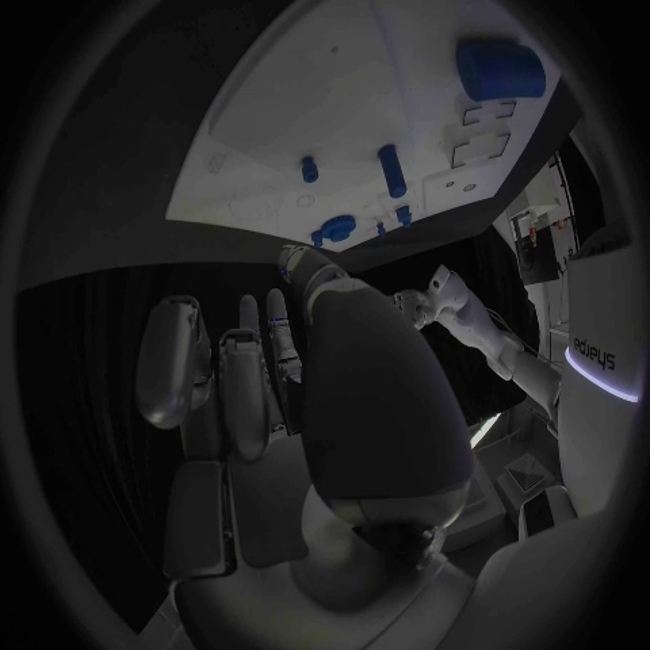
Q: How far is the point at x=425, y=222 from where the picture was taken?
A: Approximately 364 millimetres.
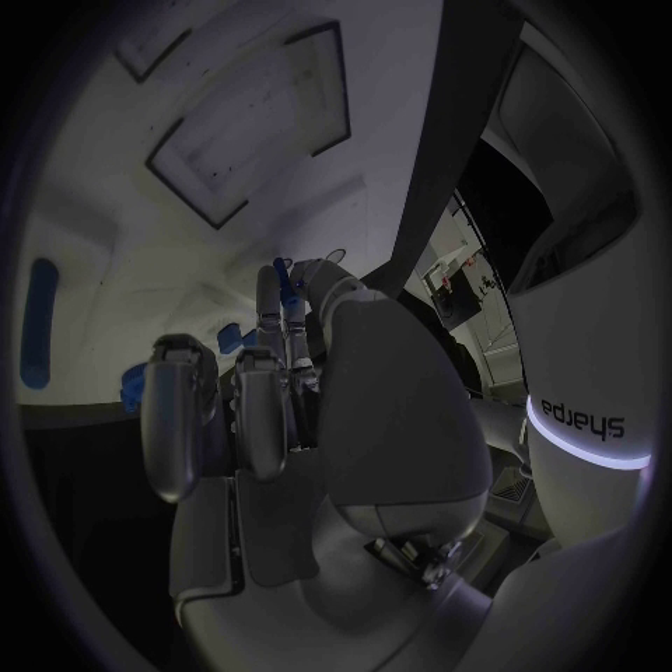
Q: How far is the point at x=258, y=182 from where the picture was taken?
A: Approximately 63 millimetres.
